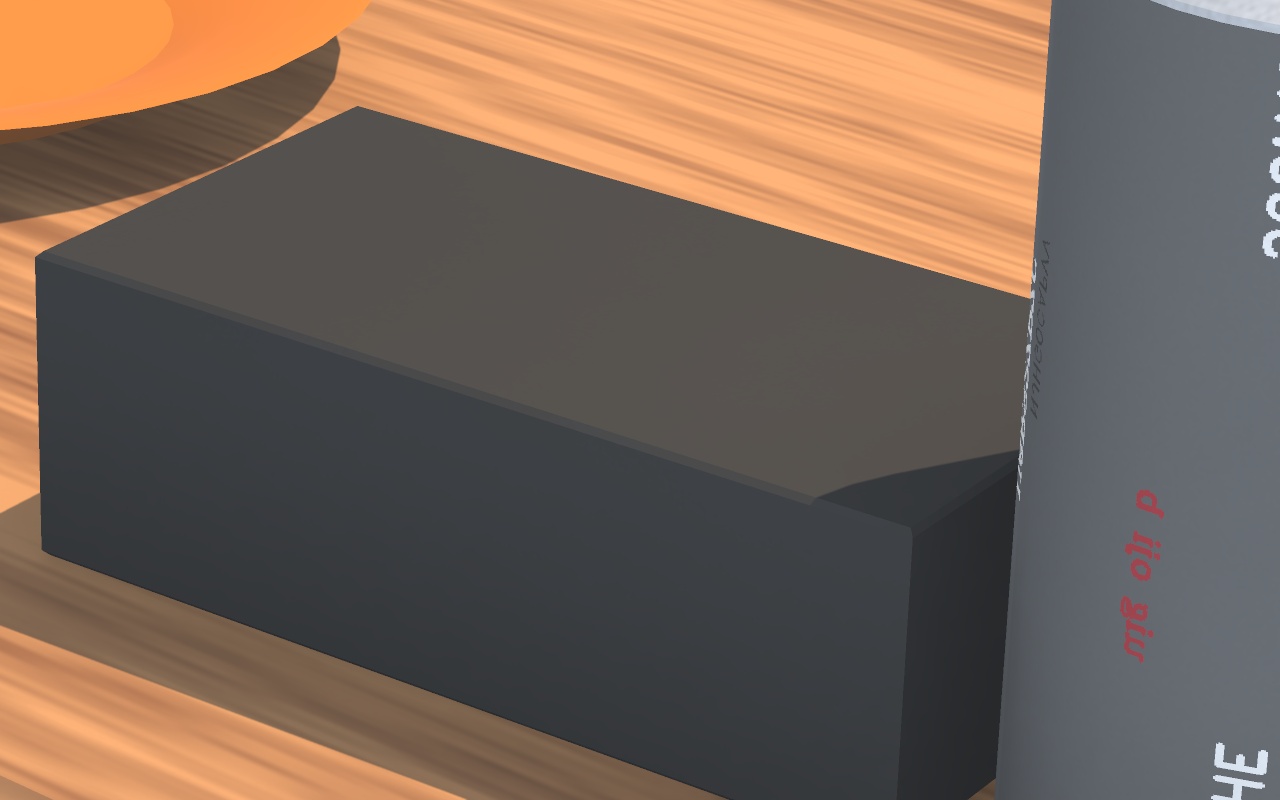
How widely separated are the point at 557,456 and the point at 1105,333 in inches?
3.33

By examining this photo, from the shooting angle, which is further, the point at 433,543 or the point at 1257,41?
the point at 433,543

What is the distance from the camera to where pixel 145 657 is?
24.13 inches

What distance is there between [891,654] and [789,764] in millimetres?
23

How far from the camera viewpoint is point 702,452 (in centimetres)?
57.1

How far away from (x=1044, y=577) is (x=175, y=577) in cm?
13.4

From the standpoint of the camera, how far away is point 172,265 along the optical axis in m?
0.617

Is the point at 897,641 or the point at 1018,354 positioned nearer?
the point at 897,641

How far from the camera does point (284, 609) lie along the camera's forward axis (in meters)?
0.616

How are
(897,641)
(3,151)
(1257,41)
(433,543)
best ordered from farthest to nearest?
1. (3,151)
2. (433,543)
3. (897,641)
4. (1257,41)

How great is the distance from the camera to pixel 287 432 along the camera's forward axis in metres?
0.605

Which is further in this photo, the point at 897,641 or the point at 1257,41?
the point at 897,641

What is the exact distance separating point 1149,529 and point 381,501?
0.115 meters

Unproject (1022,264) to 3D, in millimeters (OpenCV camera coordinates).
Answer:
(59, -21, 740)

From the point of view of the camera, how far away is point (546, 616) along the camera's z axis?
1.936ft

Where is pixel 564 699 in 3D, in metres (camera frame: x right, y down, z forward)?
(-0.009, 0.037, 0.593)

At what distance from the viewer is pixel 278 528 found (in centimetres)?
61.1

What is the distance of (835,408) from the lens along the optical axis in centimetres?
58.3

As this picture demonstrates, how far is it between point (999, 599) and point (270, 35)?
247mm

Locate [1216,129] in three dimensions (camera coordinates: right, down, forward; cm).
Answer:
(6.1, -2.9, 50.4)

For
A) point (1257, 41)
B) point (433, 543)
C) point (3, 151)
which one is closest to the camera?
point (1257, 41)

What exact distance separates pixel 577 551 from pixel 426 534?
0.023 metres

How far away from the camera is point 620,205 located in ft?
2.101
